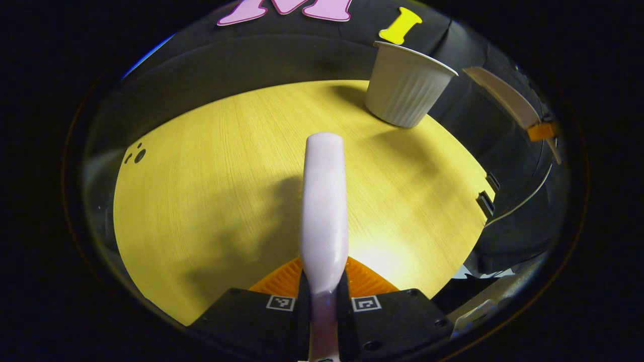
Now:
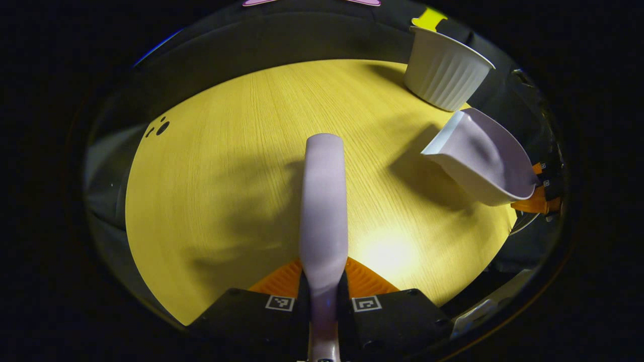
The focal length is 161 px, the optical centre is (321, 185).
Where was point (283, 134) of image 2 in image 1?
[257, 159]
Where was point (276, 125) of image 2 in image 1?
[249, 150]
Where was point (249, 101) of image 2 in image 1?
[221, 128]
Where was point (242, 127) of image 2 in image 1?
[216, 153]
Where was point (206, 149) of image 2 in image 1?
[183, 175]
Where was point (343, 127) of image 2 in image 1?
hidden
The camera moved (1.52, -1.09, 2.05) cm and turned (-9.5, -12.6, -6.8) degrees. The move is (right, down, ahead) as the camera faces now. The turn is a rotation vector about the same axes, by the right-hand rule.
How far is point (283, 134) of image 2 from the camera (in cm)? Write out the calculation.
Match in image 1: (257, 159)
Lens distortion: too large to triangulate
Estimated depth ~ 21.9 cm
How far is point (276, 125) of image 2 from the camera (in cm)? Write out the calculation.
Match in image 1: (249, 150)
Lens distortion: too large to triangulate
Estimated depth ~ 22.7 cm
